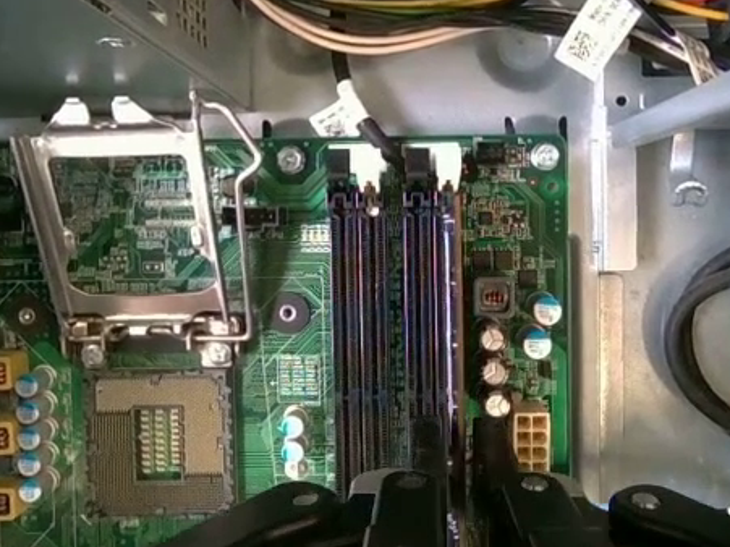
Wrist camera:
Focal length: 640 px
Which side is the chip socket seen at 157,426 on compared to the motherboard seen at 405,288 in the image, right or left? -> left
Quick one: in the image, is the motherboard seen at 405,288 down or up from the chip socket? -> up
Looking at this image, is the chip socket too wide for a gripper whose fingers open to 2.1 centimetres? -> yep
